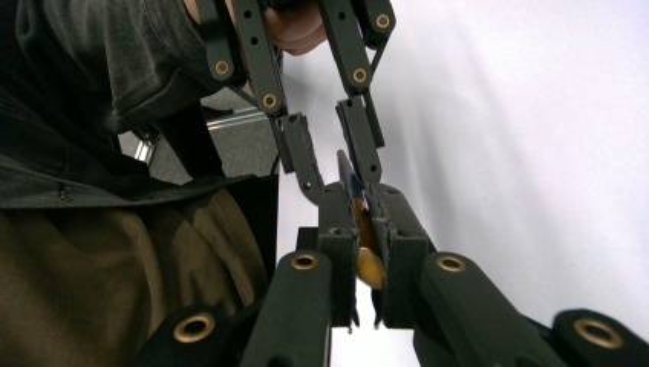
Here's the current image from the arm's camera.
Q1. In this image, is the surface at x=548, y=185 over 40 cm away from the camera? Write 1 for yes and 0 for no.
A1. 0

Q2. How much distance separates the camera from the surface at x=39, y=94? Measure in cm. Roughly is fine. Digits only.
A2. 30

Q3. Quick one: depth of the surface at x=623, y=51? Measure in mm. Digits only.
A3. 266

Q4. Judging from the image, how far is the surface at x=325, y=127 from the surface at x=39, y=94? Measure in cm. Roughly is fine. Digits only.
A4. 26

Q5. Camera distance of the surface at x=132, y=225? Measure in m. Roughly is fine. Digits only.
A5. 0.28

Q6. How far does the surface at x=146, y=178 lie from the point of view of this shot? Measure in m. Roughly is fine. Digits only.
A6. 0.39

